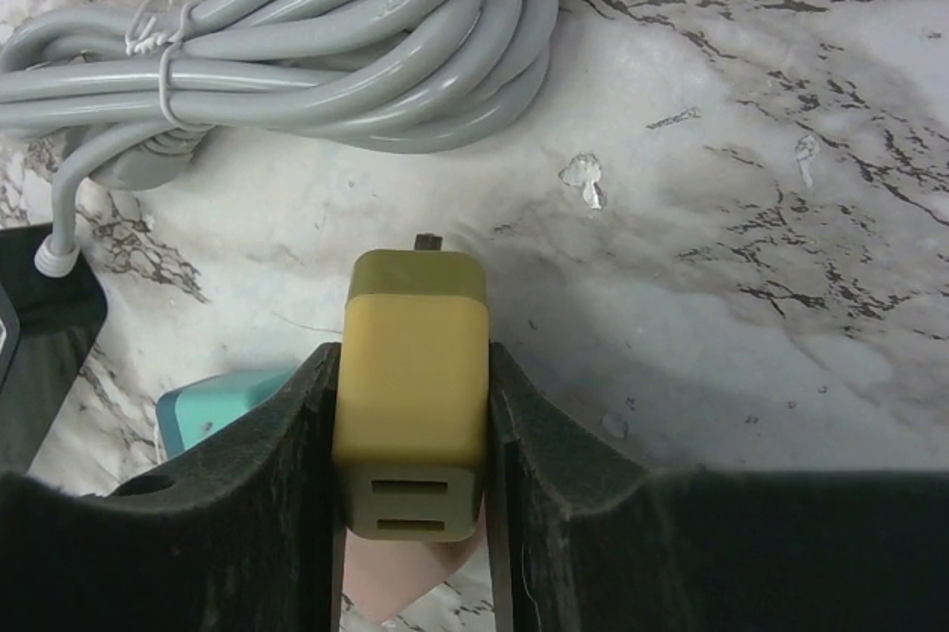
Were this image turned on its side counterclockwise, would the black power strip @ 24,319 be shown below or above the teal plug @ 207,404? Below.
In the camera view, which side of the teal plug @ 207,404, right or left, faces toward the gripper? Right.
Numbering the items starting from the image's left edge, which gets number 1, the black power strip @ 24,319 or the yellow plug @ 411,417? The black power strip.
Suppose a depth sensor's output is colored so far things are bright and near things are dark. Which of the black power strip @ 24,319 or the yellow plug @ 411,417 shows up darker? The yellow plug.
Does the teal plug @ 207,404 miss out on being the more distant of it and the yellow plug @ 411,417 from the lens? No.
